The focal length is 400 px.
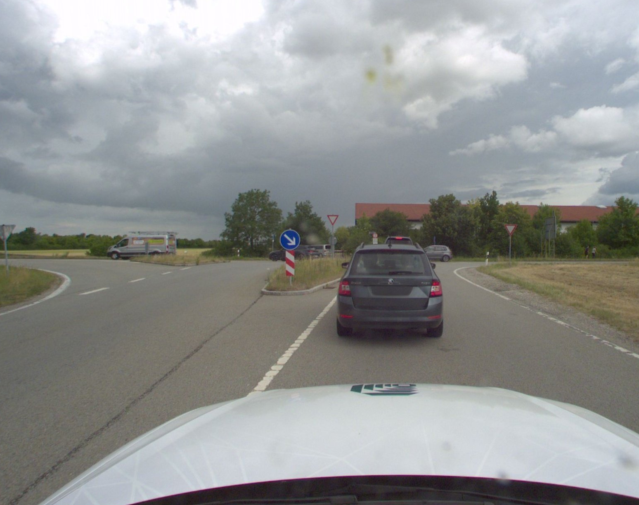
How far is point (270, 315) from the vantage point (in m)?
8.27

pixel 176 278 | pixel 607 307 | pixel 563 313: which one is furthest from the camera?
pixel 176 278

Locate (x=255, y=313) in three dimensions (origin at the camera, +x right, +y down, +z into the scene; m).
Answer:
(-1.25, 1.22, 8.62)

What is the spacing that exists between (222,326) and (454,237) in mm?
44453

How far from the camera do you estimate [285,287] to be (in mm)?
11891

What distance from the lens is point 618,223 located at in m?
47.7

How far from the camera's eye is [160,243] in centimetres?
4042

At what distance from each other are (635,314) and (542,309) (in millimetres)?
1908

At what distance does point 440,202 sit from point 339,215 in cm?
2597

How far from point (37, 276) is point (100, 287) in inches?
264

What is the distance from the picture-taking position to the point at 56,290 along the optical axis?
14268 millimetres

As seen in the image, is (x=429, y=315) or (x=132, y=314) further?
(x=132, y=314)

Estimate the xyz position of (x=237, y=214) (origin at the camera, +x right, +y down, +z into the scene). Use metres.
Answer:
(-9.47, -4.65, 49.90)

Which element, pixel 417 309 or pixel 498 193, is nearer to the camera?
pixel 417 309

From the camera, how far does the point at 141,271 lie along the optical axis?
70.8 feet

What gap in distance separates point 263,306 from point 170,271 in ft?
42.9

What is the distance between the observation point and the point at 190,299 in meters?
11.2

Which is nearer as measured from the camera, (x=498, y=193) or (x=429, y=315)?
(x=429, y=315)

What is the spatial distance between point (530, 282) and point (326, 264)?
10.2 meters

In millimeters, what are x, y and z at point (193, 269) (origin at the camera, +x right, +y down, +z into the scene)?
(-6477, 820, 22581)

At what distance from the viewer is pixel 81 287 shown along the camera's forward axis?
1498cm

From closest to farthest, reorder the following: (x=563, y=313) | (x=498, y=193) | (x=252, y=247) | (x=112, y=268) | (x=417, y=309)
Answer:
(x=417, y=309) → (x=563, y=313) → (x=112, y=268) → (x=252, y=247) → (x=498, y=193)

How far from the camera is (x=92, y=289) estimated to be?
1418 centimetres
